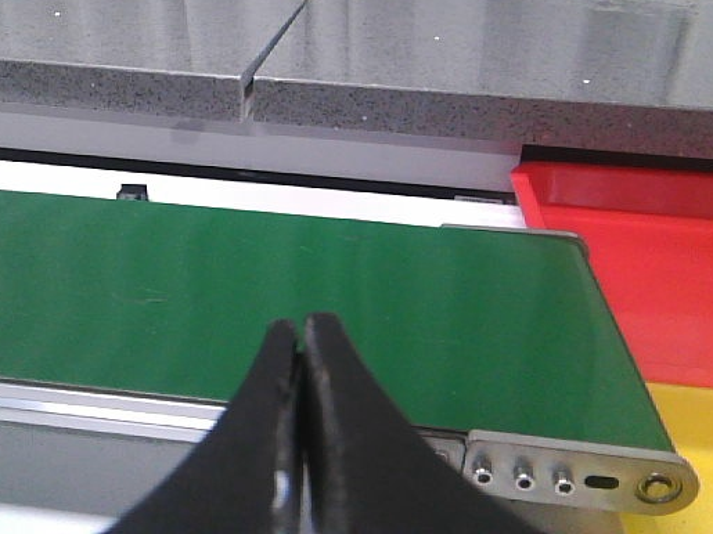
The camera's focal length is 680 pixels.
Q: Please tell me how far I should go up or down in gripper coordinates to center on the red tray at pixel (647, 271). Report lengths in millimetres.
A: down by 149
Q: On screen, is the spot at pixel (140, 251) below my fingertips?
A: no
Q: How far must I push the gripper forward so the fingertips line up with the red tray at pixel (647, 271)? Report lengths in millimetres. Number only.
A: 318
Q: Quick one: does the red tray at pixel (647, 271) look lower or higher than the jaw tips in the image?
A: higher
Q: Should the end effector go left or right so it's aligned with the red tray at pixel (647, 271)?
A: right
